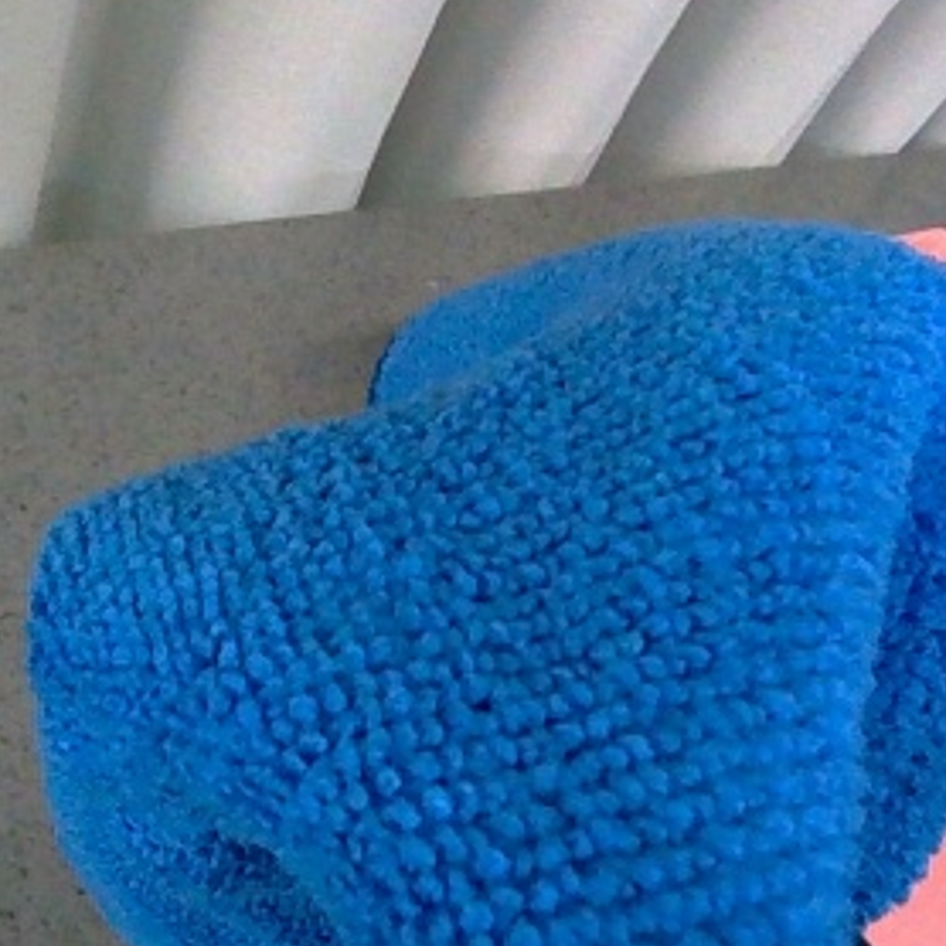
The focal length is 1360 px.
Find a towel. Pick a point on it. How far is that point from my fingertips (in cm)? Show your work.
Where the fingertips would meet: at (605, 826), depth: about 10.2 cm
Towel: at (508, 723), depth: about 7.2 cm
Ahead = object depth - fingertip depth = 7.2 - 10.2 = -3.0 cm
Right of the fingertips: about -0.8 cm
Down from the fingertips: about -1.2 cm
Distance = sqrt(ahead^2 + right^2 + down^2) = sqrt((-3.0)^2 + (-0.8)^2 + (-1.2)^2) = 3.3 cm
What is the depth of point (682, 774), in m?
0.068
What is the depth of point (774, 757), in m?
0.069
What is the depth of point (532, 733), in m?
0.072
